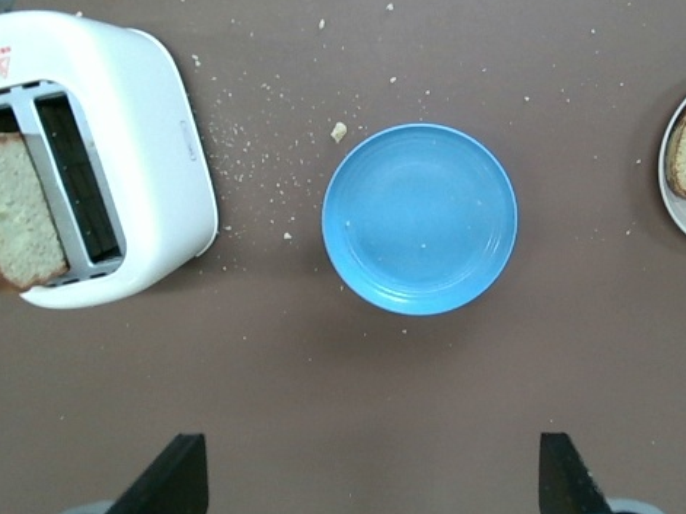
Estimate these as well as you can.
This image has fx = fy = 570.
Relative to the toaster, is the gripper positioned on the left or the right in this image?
Right
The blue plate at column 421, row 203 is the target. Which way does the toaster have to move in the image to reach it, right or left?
Right
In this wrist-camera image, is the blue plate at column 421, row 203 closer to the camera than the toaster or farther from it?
Farther
